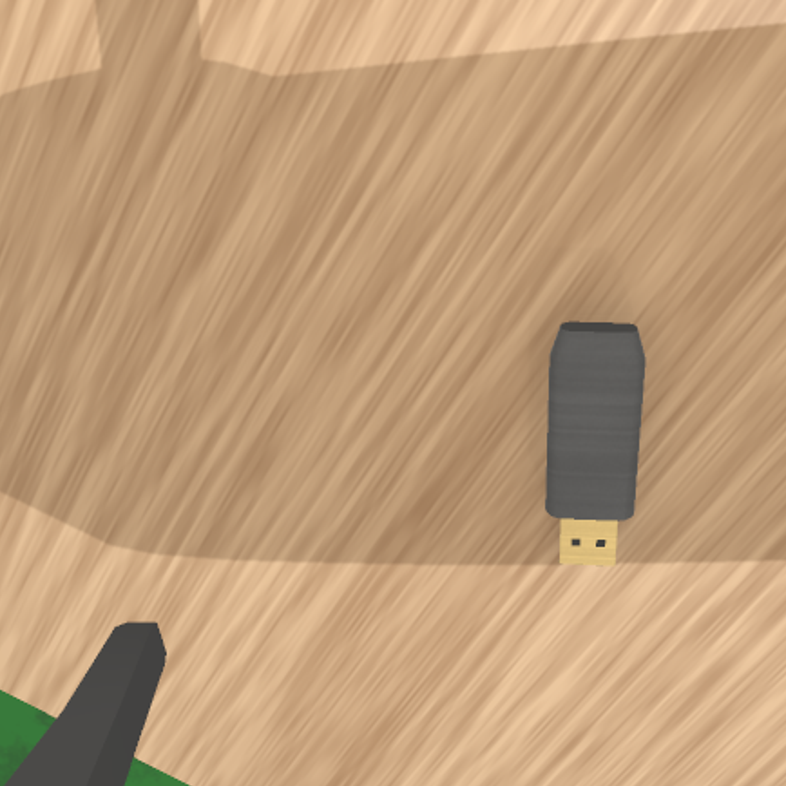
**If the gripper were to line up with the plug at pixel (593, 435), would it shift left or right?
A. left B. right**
B

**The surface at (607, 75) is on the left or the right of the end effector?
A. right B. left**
A

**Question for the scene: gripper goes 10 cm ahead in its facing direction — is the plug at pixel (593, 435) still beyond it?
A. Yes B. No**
B

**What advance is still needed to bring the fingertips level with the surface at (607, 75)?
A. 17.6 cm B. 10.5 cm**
B

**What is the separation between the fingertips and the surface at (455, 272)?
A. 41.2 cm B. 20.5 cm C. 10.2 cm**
C

